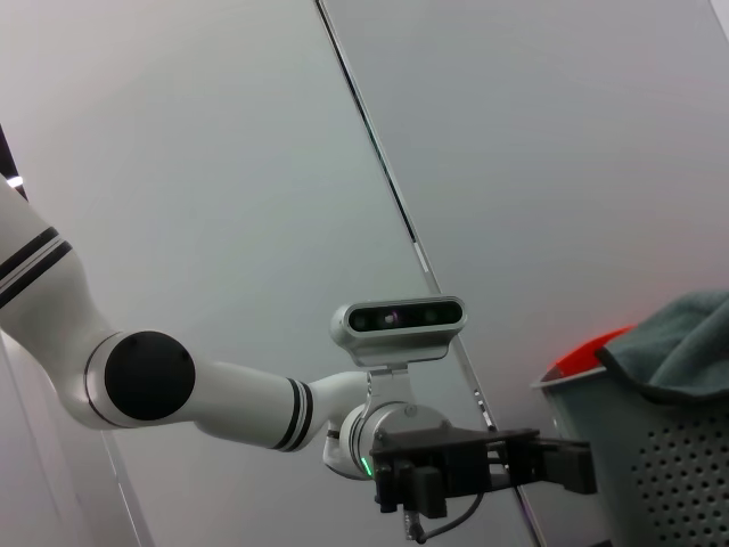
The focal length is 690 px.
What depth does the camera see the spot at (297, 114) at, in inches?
The depth is 29.0 in.

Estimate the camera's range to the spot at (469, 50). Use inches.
Estimated at 29.3 in.

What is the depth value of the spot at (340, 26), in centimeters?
Somewhere near 74.4 cm.

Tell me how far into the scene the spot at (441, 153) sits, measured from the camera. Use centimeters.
The spot at (441, 153) sits about 73.3 cm away.

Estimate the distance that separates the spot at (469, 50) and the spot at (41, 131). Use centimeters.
The distance is about 46.0 cm.

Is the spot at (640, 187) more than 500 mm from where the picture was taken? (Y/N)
Y.

